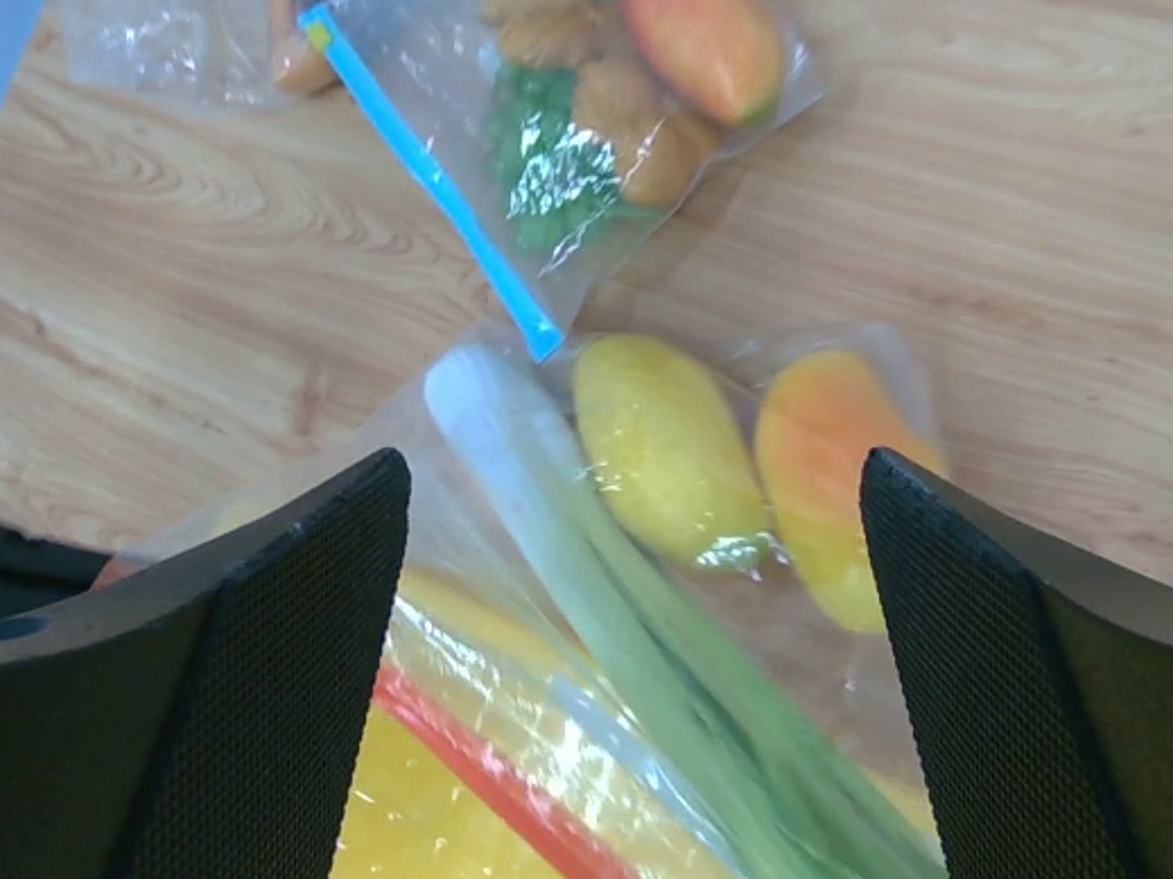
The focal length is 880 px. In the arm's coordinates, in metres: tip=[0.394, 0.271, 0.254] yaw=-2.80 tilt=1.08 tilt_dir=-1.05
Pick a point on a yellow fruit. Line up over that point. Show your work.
Yellow fruit: pixel (663, 441)
Going straight down, the gripper lands at: (801, 502)
Gap right in the image ~ -0.052 m
Gap up in the image ~ 0.024 m
Image right, in the arm's axes = (cos(yaw), sin(yaw)) = (cos(-2.80), sin(-2.80)) = (-0.942, -0.335)
Image up, in the arm's axes = (-sin(yaw), cos(yaw)) = (0.335, -0.942)
Move = gap right * image right + gap up * image up = -0.052 * (-0.942, -0.335) + 0.024 * (0.335, -0.942) = (0.057, -0.005) m
Target = tip + move = (0.394, 0.271) + (0.057, -0.005) = (0.451, 0.266) m
Length of the move = sqrt(0.057**2 + (-0.005)**2) = 0.057 m
Lined up before the move (within 0.02 m)? 0.057 >= 0.02, so no
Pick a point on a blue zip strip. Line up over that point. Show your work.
Blue zip strip: pixel (543, 337)
Going straight down, the gripper lands at: (801, 502)
Gap right in the image ~ -0.116 m
Gap up in the image ~ 0.075 m
Image right, in the arm's axes = (cos(yaw), sin(yaw)) = (cos(-2.80), sin(-2.80)) = (-0.942, -0.335)
Image up, in the arm's axes = (-sin(yaw), cos(yaw)) = (0.335, -0.942)
Move = gap right * image right + gap up * image up = -0.116 * (-0.942, -0.335) + 0.075 * (0.335, -0.942) = (0.134, -0.032) m
Target = tip + move = (0.394, 0.271) + (0.134, -0.032) = (0.528, 0.239) m
Length of the move = sqrt(0.134**2 + (-0.032)**2) = 0.138 m
Lined up before the move (within 0.02 m)? 0.138 >= 0.02, so no
